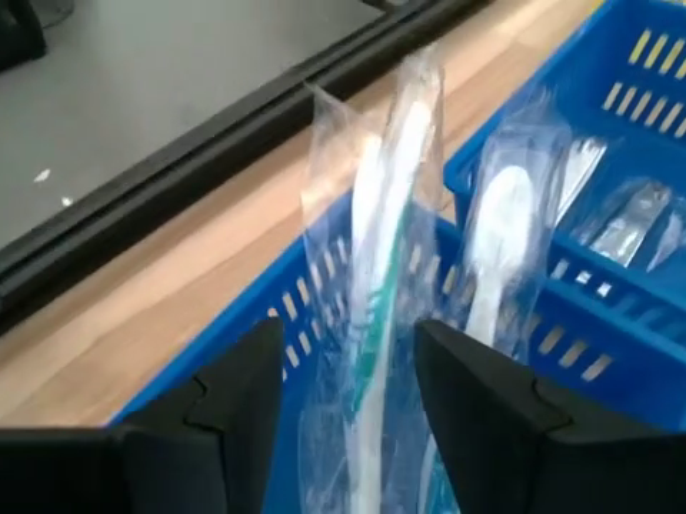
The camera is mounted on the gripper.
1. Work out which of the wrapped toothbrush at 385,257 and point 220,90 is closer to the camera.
the wrapped toothbrush at 385,257
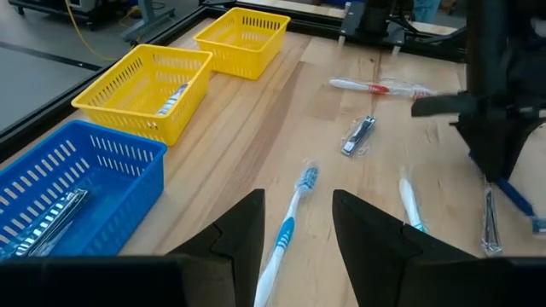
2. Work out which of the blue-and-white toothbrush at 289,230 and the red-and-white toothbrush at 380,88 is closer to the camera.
the blue-and-white toothbrush
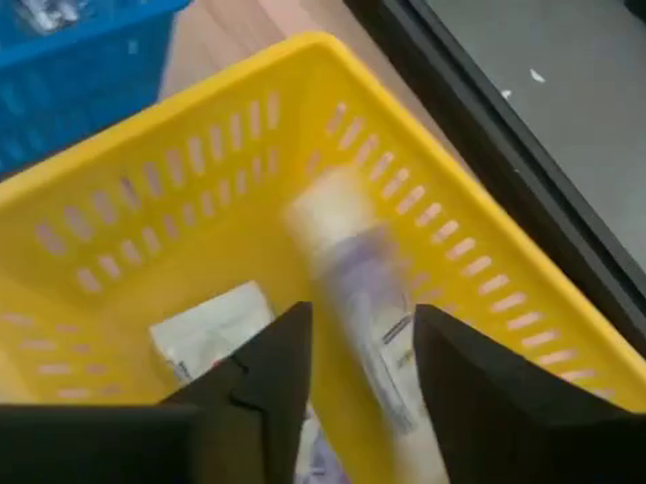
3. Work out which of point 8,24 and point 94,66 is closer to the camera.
point 94,66
